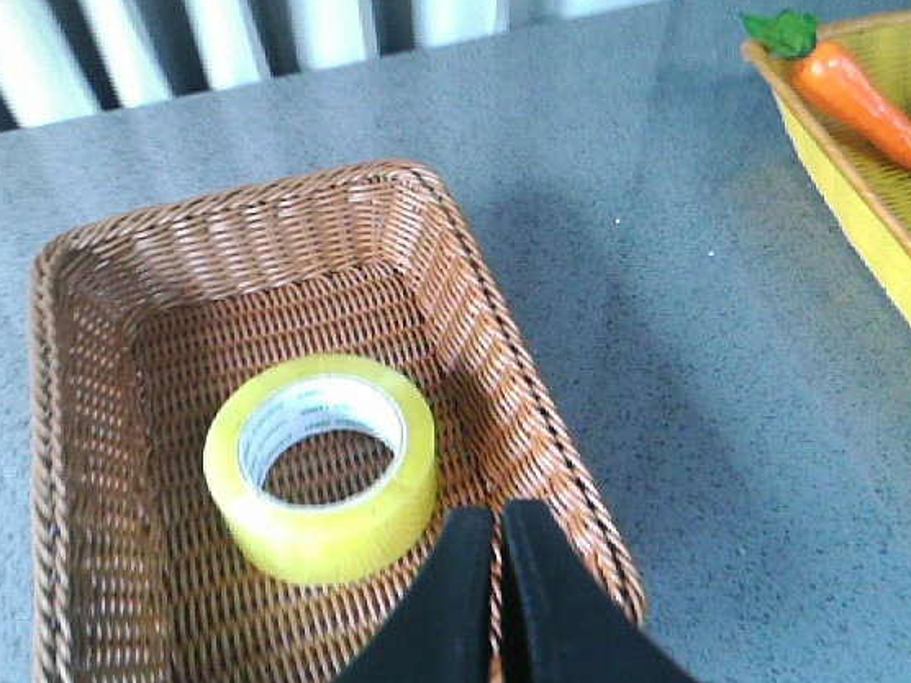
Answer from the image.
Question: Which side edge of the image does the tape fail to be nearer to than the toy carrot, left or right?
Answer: Right.

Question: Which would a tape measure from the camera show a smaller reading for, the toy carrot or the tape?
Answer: The tape.

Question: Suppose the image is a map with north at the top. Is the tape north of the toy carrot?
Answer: No.

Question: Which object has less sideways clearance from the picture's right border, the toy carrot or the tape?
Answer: The toy carrot.

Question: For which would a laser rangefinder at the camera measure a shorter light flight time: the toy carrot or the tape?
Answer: The tape.

